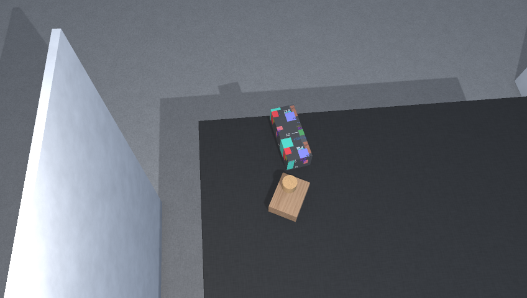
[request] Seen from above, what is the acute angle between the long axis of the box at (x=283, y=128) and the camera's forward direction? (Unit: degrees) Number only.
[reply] 17
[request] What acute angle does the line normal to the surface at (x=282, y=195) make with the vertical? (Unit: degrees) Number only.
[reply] 1
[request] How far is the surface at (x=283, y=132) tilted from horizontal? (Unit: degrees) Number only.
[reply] 0
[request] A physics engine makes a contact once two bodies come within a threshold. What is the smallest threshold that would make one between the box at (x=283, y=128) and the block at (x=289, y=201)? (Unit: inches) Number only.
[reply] 1
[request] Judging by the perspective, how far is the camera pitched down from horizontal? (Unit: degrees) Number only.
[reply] 63
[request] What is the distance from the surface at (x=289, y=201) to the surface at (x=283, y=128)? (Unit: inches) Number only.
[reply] 9
